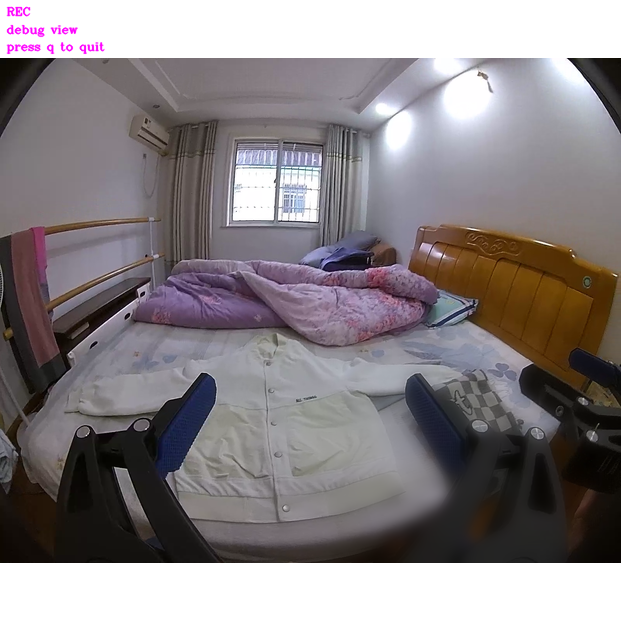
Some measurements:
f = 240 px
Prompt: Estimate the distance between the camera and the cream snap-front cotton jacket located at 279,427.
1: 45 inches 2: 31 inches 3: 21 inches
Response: 3

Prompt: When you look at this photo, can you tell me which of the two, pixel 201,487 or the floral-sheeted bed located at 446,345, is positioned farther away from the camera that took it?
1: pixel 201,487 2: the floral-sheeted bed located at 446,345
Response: 2

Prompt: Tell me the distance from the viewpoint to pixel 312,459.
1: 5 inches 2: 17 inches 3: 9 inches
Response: 2

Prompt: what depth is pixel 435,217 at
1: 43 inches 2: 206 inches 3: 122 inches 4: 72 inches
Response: 4

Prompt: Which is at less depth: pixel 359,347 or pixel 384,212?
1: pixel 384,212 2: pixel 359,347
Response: 2

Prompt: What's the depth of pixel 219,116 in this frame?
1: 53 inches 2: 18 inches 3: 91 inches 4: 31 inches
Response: 3

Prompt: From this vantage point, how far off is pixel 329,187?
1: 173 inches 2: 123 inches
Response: 2

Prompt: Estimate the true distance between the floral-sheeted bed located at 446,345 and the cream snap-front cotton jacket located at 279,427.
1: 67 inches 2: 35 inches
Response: 2

